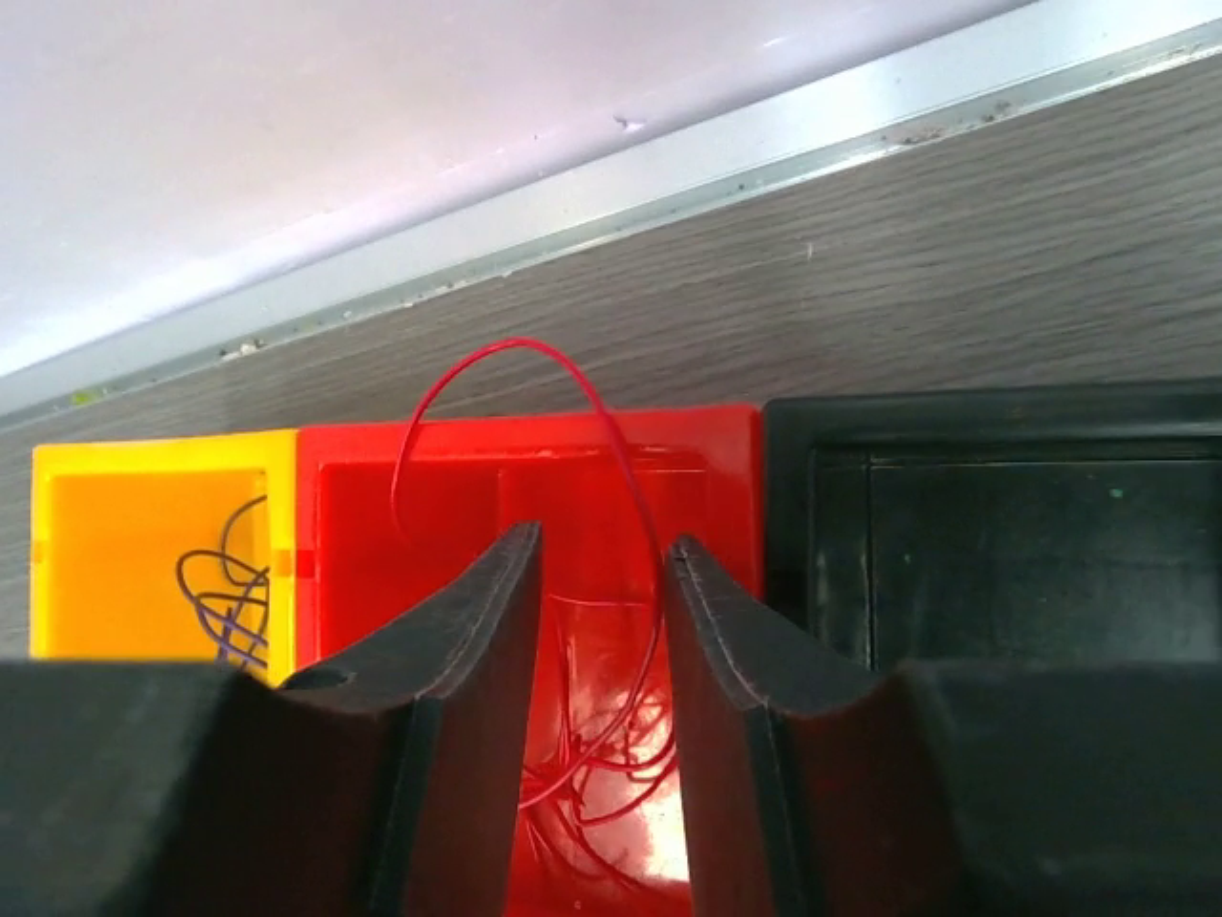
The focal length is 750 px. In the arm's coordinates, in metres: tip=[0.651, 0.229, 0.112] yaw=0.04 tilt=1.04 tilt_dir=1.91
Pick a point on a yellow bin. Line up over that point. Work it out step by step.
Yellow bin: pixel (128, 520)
Spot straight below the gripper: (728, 543)
Offset right in the picture ≈ -0.197 m
Offset up in the picture ≈ 0.006 m
Picture right, in the arm's axes = (cos(yaw), sin(yaw)) = (cos(0.04), sin(0.04)) = (0.999, 0.040)
Picture up, in the arm's axes = (-sin(yaw), cos(yaw)) = (-0.040, 0.999)
Move = offset right × picture right + offset up × picture up = -0.197 × (0.999, 0.040) + 0.006 × (-0.040, 0.999) = (-0.197, -0.002) m
Goal = tip + move = (0.651, 0.229) + (-0.197, -0.002) = (0.454, 0.227) m
Distance to move = √((-0.197)² + (-0.002)²) = 0.197 m
Lined up already (within 0.02 m)? 0.197 ≥ 0.02, so no
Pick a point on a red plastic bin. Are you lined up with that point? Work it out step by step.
Red plastic bin: pixel (482, 476)
Spot straight below the gripper: (728, 543)
Offset right in the picture ≈ -0.041 m
Offset up in the picture ≈ 0.017 m
Picture right, in the arm's axes = (cos(yaw), sin(yaw)) = (cos(0.04), sin(0.04)) = (0.999, 0.040)
Picture up, in the arm's axes = (-sin(yaw), cos(yaw)) = (-0.040, 0.999)
Move = offset right × picture right + offset up × picture up = -0.041 × (0.999, 0.040) + 0.017 × (-0.040, 0.999) = (-0.042, 0.015) m
Goal = tip + move = (0.651, 0.229) + (-0.042, 0.015) = (0.609, 0.244) m
Distance to move = √((-0.042)² + 0.015²) = 0.045 m
Lined up (within 0.02 m)? 0.045 ≥ 0.02, so no
